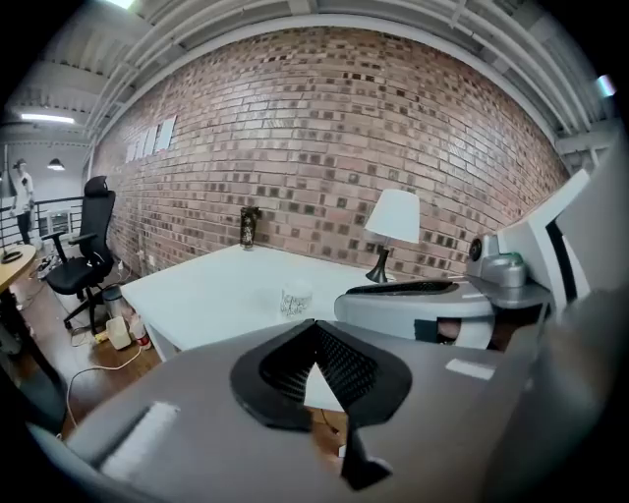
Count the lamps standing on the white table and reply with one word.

One

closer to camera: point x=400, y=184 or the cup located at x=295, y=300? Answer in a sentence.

In the depth comparison of point x=400, y=184 and the cup located at x=295, y=300, the closer one is the cup located at x=295, y=300.

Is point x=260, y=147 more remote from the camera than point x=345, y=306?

Yes

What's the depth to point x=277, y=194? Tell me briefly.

The z-distance from the camera to point x=277, y=194 is 0.708 metres.

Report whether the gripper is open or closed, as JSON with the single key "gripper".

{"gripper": "closed"}

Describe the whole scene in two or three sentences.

A white table stands against a brick wall in an indoor space with pipes along the ceiling, holding a lamp, a dark patterned container and a clear item with dark lettering. To the left are a black office chair, a wooden-topped table and a person standing near a railing. A grey gripper with black ribbed fingers fills the foreground.

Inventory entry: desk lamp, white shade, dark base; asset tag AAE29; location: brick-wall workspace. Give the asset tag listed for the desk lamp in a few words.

Asset tag AAE29

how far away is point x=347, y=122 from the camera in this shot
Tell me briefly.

Point x=347, y=122 has a depth from the camera of 0.585 metres.

